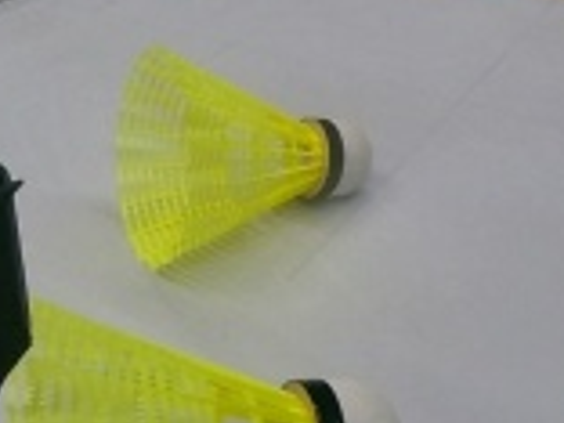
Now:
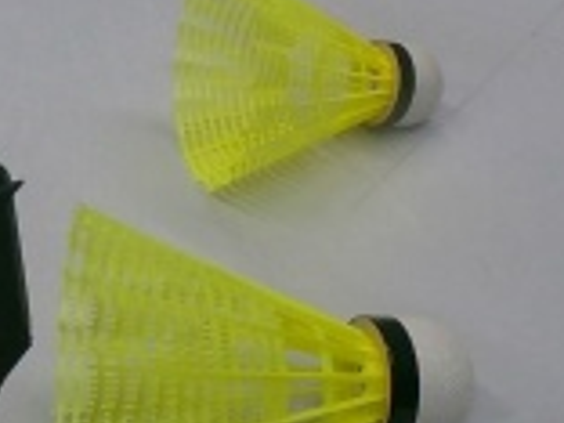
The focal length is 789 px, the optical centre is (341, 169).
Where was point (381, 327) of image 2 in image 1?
[310, 389]
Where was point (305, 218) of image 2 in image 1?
[245, 290]
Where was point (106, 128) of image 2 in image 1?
[53, 213]
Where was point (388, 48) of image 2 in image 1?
[317, 125]
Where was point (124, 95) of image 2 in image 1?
[71, 181]
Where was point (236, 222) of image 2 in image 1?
[180, 297]
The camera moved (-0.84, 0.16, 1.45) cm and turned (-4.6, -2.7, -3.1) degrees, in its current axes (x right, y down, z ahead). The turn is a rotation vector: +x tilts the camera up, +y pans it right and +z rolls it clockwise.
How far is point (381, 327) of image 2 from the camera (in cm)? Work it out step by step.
Match in image 1: (310, 389)
Lens distortion: small
Corrected for the turn = (310, 389) rotated by (4.6, 2.7, 3.1) degrees = (338, 321)
Parallax in x = 338 − 381 = -43 px
Pixels from centre = 338 − 341 = -3 px
Depth = (focal length × move right − pixels from centre × move ahead) ÷ parallax = (789 × (-0.84) − (-3) × 1.45) ÷ (-43) = (-662.76 − (-4.35)) ÷ (-43) = -658.41 ÷ (-43) = 15.3 cm
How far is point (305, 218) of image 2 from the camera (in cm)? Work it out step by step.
Match in image 1: (245, 290)
Lens distortion: small
Corrected for the turn = (245, 290) rotated by (4.6, 2.7, 3.1) degrees = (279, 221)
Parallax in x = 279 − 305 = -26 px
Pixels from centre = 279 − 341 = -62 px
Depth = (focal length × move right − pixels from centre × move ahead) ÷ parallax = (789 × (-0.84) − (-62) × 1.45) ÷ (-26) = (-662.76 − (-89.9)) ÷ (-26) = -572.86 ÷ (-26) = 22.0 cm
